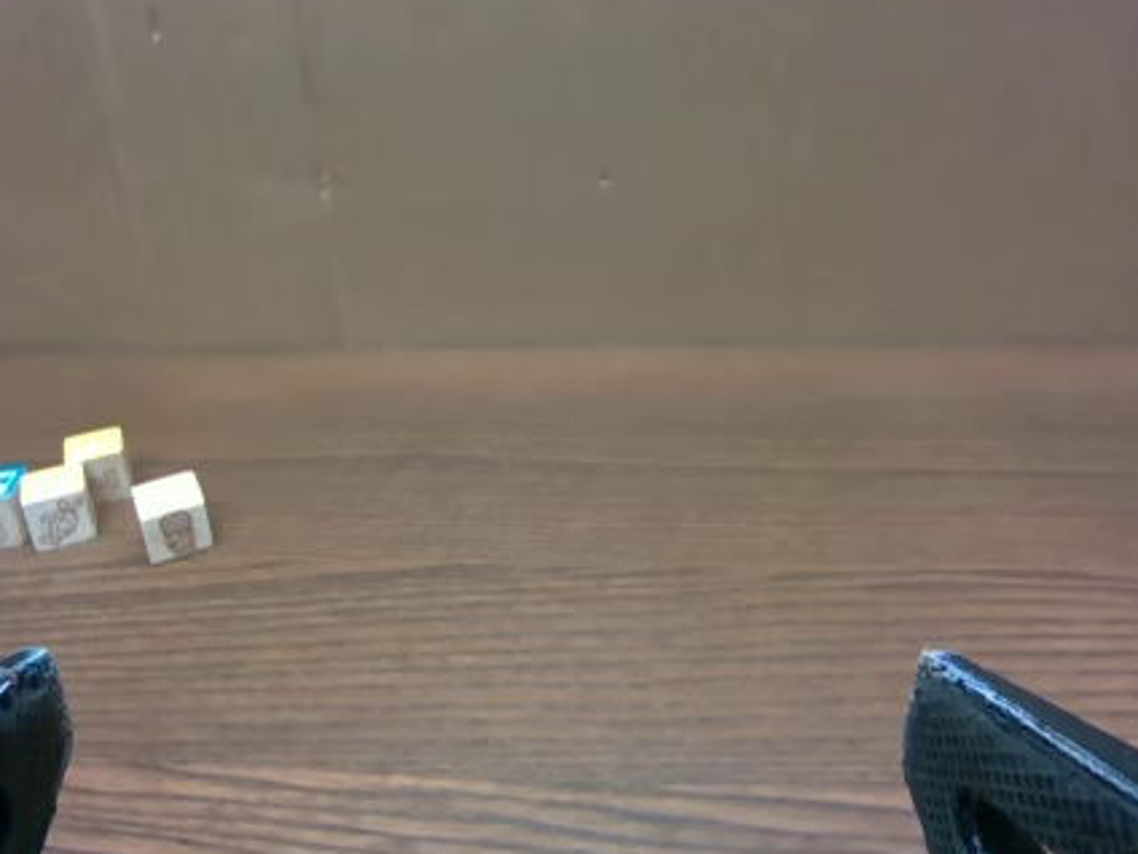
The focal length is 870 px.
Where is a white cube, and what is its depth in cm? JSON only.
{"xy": [170, 495], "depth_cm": 42.4}
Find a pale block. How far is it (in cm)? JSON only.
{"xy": [55, 487], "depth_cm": 43.6}
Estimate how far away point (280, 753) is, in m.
0.318
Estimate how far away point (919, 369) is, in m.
0.571
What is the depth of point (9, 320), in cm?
68.0
